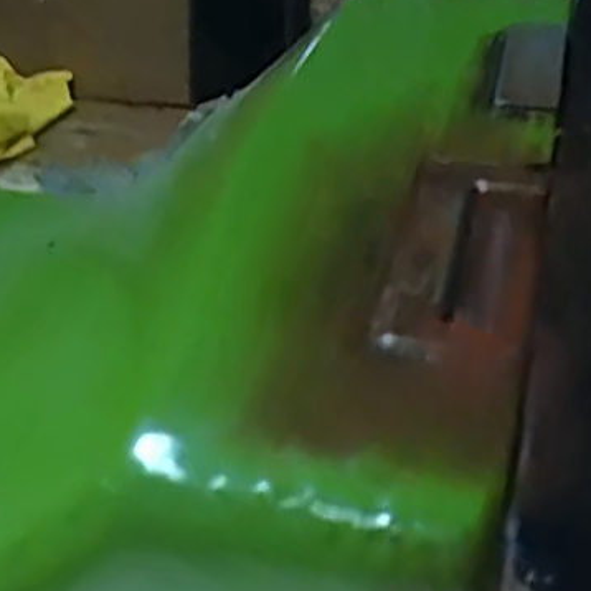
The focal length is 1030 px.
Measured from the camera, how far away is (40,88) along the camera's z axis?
896 mm

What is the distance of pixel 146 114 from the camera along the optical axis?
86.5 cm

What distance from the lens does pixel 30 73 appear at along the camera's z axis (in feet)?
2.932

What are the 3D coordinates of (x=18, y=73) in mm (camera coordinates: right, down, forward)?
(-239, -192, 897)

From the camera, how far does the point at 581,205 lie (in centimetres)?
81.4

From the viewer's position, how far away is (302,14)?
801 mm

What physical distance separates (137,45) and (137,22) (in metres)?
0.020

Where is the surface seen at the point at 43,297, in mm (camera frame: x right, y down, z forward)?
(-27, 0, 112)

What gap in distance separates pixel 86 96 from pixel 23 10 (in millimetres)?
85

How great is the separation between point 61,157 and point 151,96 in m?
0.097

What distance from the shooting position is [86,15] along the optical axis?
2.770ft

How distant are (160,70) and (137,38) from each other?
3.1cm

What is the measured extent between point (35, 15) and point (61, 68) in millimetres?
49

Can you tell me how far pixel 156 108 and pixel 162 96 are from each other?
11 mm

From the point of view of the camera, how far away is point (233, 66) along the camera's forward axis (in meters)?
0.828

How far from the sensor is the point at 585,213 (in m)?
0.812

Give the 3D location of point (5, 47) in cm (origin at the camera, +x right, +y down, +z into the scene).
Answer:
(-24.8, -21.3, 88.7)

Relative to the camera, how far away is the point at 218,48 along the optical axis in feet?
2.703
